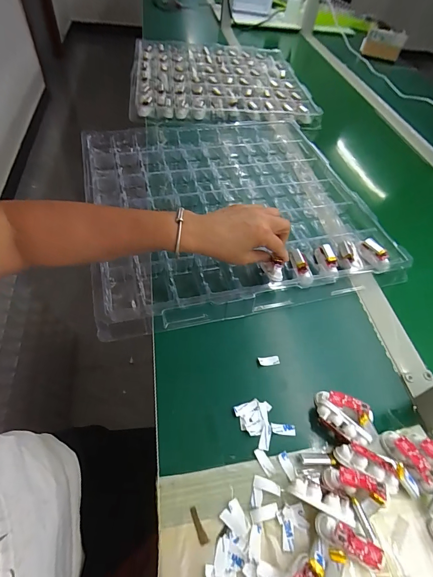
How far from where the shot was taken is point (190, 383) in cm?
36.8

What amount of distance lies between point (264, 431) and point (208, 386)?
0.255 ft

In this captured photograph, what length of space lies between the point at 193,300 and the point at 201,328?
0.124ft

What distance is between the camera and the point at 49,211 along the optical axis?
1.140 ft

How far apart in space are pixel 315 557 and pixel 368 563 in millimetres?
45

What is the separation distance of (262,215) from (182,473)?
1.008ft

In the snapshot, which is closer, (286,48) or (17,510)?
(17,510)

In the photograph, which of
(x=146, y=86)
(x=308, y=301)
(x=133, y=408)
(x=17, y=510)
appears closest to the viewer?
(x=17, y=510)

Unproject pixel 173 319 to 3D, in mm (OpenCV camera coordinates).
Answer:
(-56, 40, 412)

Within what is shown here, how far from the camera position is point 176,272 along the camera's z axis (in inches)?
18.52

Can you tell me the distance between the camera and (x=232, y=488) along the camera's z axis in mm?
308

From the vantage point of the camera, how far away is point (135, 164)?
0.64 metres

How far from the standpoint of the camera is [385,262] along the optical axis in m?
0.49

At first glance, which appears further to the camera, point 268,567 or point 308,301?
point 308,301

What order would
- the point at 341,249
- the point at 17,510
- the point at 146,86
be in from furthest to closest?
the point at 146,86 > the point at 341,249 > the point at 17,510

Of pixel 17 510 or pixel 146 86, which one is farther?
pixel 146 86

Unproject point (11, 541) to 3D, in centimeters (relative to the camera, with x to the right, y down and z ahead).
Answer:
(-19.4, 23.9, 30.0)

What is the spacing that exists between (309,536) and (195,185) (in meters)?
0.52

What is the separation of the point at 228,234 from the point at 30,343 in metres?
0.81

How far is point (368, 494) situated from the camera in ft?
0.97

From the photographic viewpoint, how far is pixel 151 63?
91.3cm

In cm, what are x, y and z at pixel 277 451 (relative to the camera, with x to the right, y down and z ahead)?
(6.3, 17.0, 33.1)

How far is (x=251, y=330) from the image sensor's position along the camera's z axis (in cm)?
42.0
